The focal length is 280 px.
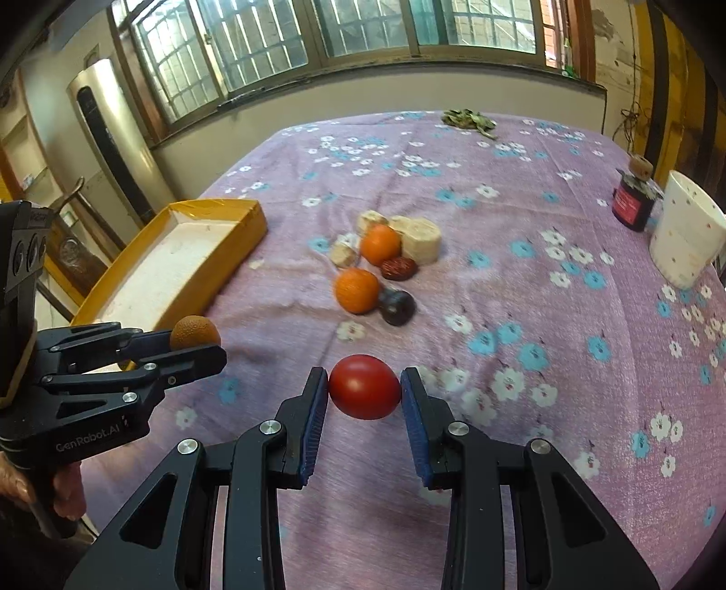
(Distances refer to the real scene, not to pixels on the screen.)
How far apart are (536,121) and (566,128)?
3.15 inches

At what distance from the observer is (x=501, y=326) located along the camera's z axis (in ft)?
0.608

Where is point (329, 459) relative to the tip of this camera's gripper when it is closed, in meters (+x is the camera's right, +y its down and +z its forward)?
(-0.021, 0.060, 0.023)

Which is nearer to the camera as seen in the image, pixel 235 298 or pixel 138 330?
pixel 138 330

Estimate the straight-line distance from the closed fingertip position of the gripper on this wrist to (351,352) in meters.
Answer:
0.069

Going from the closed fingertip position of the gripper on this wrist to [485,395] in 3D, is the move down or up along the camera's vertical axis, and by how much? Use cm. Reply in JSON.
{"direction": "down", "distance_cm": 2.2}

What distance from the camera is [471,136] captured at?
412 mm

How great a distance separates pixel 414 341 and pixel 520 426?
0.094 metres

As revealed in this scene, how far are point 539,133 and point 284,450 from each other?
2.112 ft

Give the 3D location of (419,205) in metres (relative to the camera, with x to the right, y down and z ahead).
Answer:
(0.065, -0.107, 0.290)

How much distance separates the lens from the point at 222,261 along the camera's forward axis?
267mm

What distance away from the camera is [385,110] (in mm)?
1071

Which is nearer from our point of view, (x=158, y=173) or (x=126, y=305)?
(x=126, y=305)

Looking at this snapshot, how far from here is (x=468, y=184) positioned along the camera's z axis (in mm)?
304

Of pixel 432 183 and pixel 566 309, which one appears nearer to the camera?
pixel 566 309

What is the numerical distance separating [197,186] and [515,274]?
2109 millimetres

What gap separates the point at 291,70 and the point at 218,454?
164.9 cm

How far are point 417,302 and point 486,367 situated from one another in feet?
0.238

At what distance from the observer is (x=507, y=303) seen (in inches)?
7.72

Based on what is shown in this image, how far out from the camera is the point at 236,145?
1350mm

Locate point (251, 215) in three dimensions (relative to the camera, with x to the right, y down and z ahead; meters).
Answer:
(-0.126, -0.101, 0.293)

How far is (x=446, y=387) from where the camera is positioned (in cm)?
16.8

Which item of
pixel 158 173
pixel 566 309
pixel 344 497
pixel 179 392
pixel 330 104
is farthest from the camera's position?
pixel 158 173

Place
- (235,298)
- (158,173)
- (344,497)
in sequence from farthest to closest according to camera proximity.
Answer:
(158,173) → (235,298) → (344,497)

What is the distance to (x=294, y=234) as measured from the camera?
12.11 inches

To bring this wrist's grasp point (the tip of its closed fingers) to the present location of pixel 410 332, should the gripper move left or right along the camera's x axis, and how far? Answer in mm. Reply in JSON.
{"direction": "right", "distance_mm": 35}

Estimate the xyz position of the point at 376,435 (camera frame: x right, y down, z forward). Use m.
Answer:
(0.010, 0.081, 0.157)
